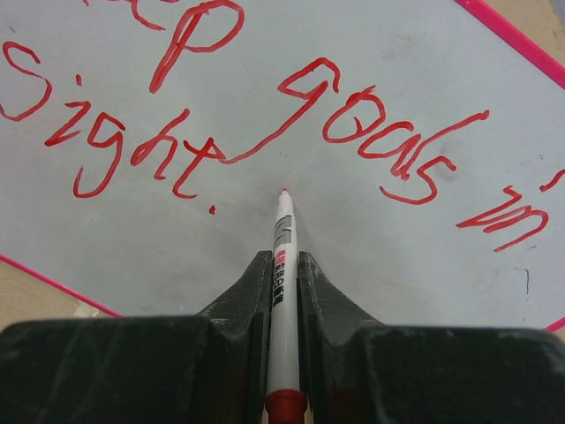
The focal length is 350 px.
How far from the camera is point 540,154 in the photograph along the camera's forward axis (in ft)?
0.608

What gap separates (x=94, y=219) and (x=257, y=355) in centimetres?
17.3

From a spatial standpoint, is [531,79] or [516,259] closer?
[531,79]

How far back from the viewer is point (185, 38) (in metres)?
0.159

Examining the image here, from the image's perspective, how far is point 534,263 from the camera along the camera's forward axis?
219 mm

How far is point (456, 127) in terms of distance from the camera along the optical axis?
179 mm

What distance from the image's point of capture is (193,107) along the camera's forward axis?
174 mm

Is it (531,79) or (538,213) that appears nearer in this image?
(531,79)

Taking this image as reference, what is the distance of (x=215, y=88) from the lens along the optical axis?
16.9cm

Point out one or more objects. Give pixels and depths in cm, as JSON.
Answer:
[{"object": "white marker", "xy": [282, 265], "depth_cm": 13.1}]

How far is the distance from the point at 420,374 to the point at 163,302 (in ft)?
0.755

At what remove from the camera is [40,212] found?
0.205 m

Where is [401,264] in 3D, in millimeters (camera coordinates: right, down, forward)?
(71, 30, 220)

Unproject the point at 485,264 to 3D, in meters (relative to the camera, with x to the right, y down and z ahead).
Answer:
(0.125, 0.030, 0.220)

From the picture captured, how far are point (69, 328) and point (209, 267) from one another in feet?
0.628

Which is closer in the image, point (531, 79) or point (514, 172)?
point (531, 79)

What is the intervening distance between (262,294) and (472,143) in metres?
0.148

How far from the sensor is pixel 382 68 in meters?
0.166
